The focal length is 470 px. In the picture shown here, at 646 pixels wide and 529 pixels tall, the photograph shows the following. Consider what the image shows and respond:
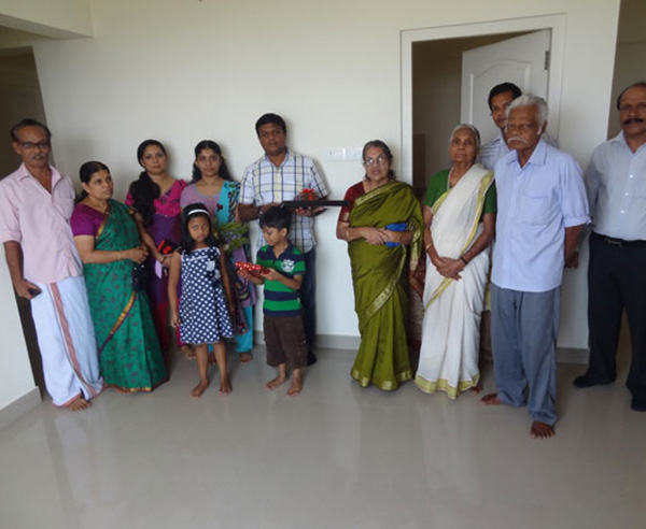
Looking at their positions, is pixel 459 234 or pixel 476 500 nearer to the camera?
pixel 476 500

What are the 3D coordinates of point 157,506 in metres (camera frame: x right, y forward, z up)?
(-0.69, 1.96, -1.01)

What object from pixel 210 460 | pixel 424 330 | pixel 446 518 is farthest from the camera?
pixel 424 330

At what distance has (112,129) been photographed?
3.48 m

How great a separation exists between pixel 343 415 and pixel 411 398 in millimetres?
412

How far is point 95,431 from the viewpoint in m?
2.54

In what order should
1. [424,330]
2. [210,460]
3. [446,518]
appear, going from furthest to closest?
[424,330]
[210,460]
[446,518]

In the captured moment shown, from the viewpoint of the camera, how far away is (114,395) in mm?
2912

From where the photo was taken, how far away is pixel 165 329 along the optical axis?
3250mm

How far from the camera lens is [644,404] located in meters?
2.46

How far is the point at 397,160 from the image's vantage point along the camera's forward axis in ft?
9.91

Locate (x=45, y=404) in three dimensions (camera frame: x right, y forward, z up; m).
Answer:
(-1.67, 2.84, -0.85)

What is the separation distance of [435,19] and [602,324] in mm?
1986

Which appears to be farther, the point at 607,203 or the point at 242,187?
the point at 242,187

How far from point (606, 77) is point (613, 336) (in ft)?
4.71

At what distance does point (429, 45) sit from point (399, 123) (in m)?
2.65

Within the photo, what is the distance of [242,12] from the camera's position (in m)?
3.05

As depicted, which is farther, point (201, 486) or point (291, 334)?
point (291, 334)

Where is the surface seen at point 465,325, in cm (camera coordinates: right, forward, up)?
(78, 259, -33)

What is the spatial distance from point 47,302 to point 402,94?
243 centimetres

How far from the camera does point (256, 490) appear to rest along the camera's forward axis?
2.02 meters

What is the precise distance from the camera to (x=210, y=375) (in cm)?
309

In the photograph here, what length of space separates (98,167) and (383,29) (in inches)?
73.2
